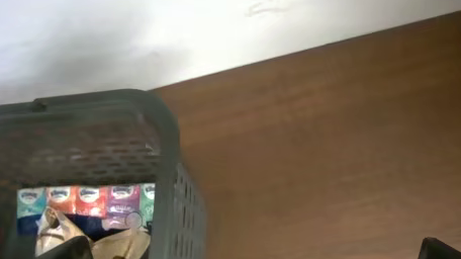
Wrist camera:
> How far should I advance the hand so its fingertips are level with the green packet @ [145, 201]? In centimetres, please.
33.7
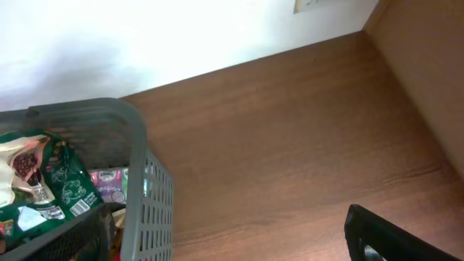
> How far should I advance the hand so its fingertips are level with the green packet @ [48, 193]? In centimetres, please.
22.0
